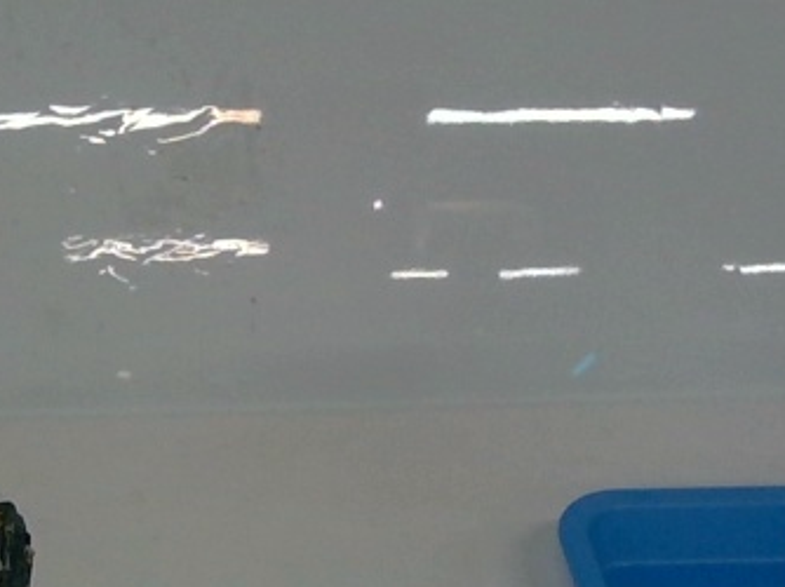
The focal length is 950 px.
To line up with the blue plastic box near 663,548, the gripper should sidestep right.
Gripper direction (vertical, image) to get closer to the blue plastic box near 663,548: down.
